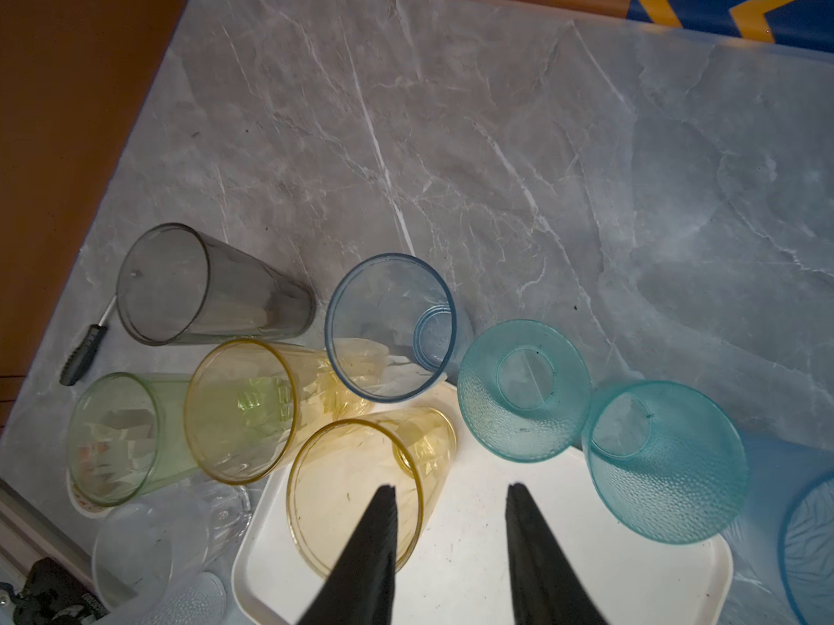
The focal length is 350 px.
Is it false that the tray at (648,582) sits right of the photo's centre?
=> No.
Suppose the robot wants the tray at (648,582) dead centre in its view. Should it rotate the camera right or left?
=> Right.
